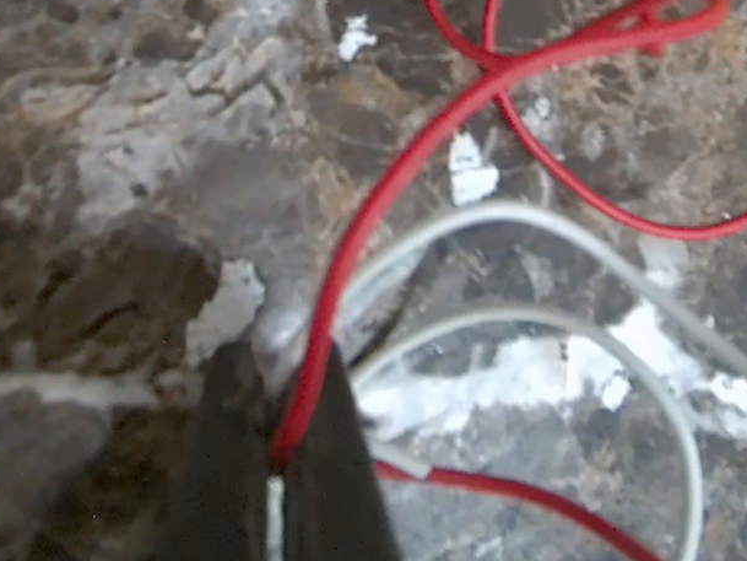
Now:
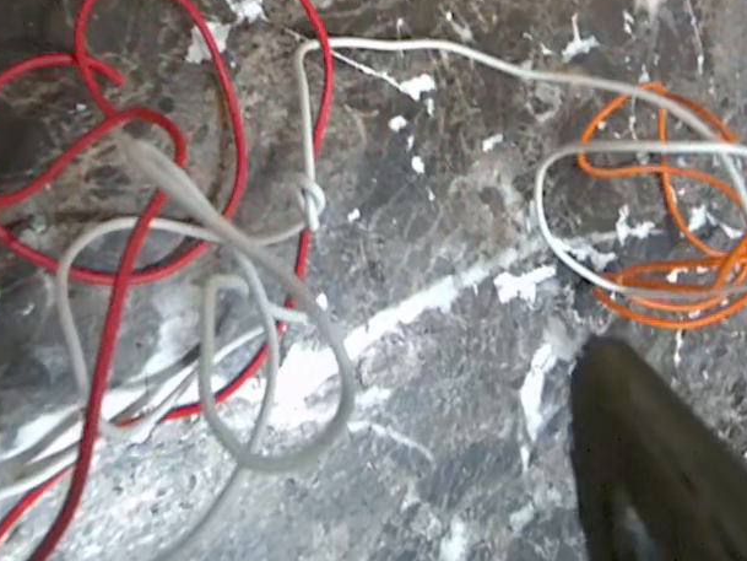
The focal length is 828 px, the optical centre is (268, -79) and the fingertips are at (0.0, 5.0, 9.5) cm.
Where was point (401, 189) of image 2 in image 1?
out of view
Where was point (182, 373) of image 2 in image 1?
[659, 341]
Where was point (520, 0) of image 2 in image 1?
out of view
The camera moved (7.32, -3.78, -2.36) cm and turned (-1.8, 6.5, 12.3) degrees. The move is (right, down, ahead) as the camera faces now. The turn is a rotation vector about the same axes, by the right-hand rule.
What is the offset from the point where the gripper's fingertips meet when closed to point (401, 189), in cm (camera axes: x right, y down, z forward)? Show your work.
In image 1: out of view, so can't triangulate
Estimated depth ≈ 19.1 cm
Right of the camera ≈ 3.1 cm
Down from the camera ≈ 5.8 cm
From the fingertips = (right, down, depth) − fingertips = (3.1, 5.8, 19.1) − (0.0, 5.0, 9.5) = (3.1, 0.8, 9.6) cm
Is that point where the fingertips would close? no
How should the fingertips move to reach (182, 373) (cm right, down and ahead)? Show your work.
In image 1: (659, 341)
Lens distortion: small
With the camera's turn undone = (659, 341) rotated by (1.8, -6.5, -12.3) degrees = (617, 212)
Disparity in x = 617 − 182 = 435 px
Pixels from centre = 617 − 268 = 349 px
Depth = (focal length × move right − pixels from centre × move ahead) / disparity = (828 × 7.32 − 349 × (-2.36)) / 435 = (6060.96 − (-823.64)) / 435 = 6884.6 / 435 = 15.8 cm
Right of the camera ≈ -1.7 cm
Down from the camera ≈ 8.1 cm
From the fingertips = (right, down, depth) − fingertips = (-1.7, 8.1, 15.8) − (0.0, 5.0, 9.5) = (-1.7, 3.1, 6.3) cm
Is that point where the fingertips would close? no
